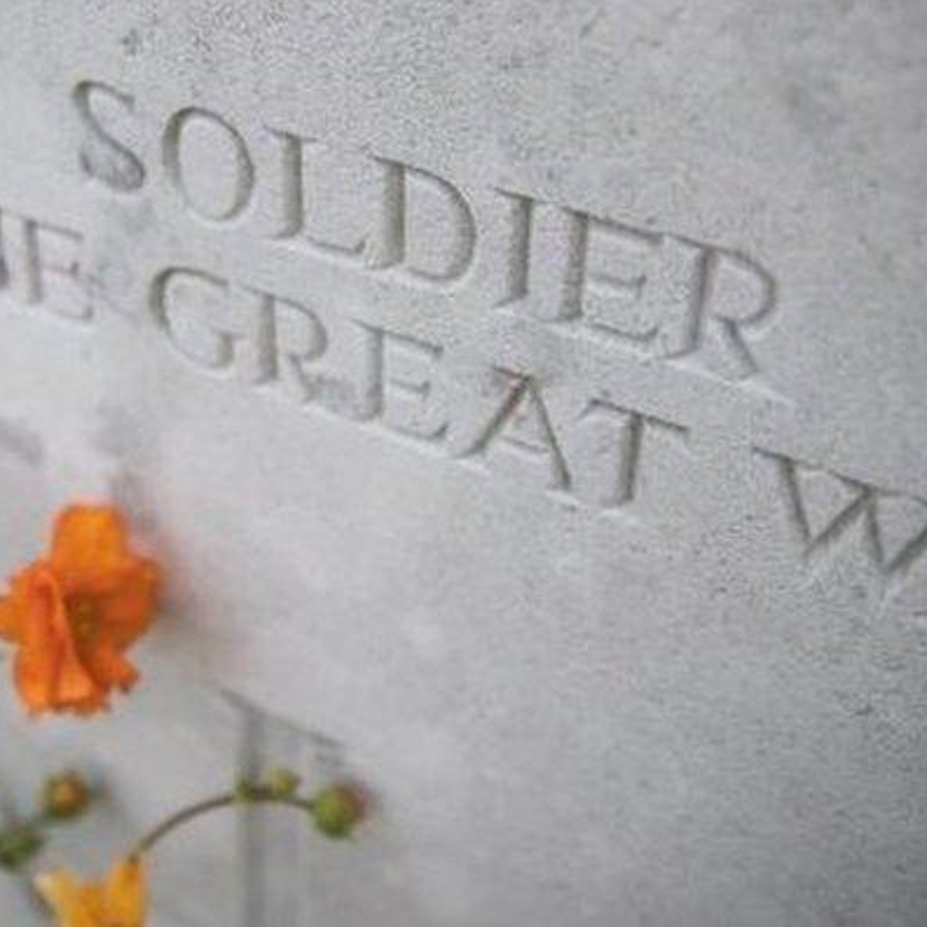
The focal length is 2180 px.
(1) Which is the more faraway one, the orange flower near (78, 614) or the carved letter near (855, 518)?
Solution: The orange flower, by depth.
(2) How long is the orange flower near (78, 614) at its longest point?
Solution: It comes to about 3.4 centimetres.
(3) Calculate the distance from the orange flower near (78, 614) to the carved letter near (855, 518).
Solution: My estimate is 12.6 centimetres.
